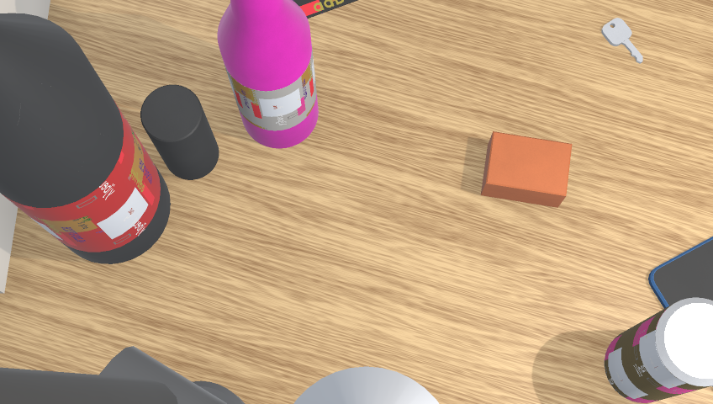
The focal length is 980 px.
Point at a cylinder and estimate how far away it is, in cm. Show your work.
Pixel: (180, 131)
Endpoints: (154, 145), (206, 119)
Size in pixels = sqrt((206 - 154)^2 + (145 - 119)^2) = 58 px
Actual size: about 4.0 cm
Depth = focal length * actual size / size in pixels = 980 * 4.0 / 58 = 67.6 cm
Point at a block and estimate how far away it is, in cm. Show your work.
Pixel: (526, 169)
Endpoints: (485, 163), (567, 176)
Size in pixels = sqrt((567 - 485)^2 + (176 - 163)^2) = 83 px
Actual size: about 6.0 cm
Depth = focal length * actual size / size in pixels = 980 * 6.0 / 83 = 70.8 cm
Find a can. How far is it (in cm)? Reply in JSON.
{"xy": [664, 353], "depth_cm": 57.8}
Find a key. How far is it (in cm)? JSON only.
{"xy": [620, 37], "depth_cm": 77.6}
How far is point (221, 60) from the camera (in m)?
0.77
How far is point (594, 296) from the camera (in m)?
0.72
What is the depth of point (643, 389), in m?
0.65
